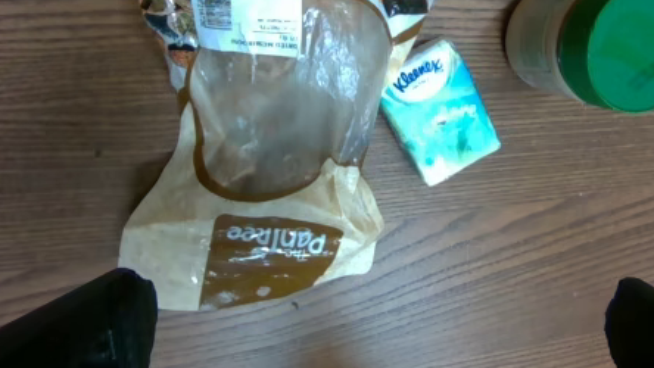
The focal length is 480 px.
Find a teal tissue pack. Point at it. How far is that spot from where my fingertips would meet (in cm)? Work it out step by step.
Where the fingertips would meet: at (373, 298), depth ≈ 9.5 cm
Teal tissue pack: at (432, 105), depth ≈ 27.5 cm
Ahead = object depth − fingertip depth = 27.5 − 9.5 = 18.0 cm
Right of the fingertips ≈ 3.2 cm
Down from the fingertips ≈ -4.8 cm
Total distance = √(ahead² + right² + down²) = √(18.0² + 3.2² + (-4.8)²) = 18.9 cm
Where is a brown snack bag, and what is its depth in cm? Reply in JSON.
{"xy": [285, 16], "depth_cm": 22.0}
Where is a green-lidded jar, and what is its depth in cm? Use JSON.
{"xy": [603, 37], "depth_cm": 22.7}
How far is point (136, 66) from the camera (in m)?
0.26
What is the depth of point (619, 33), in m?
0.23
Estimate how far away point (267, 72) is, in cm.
23.6
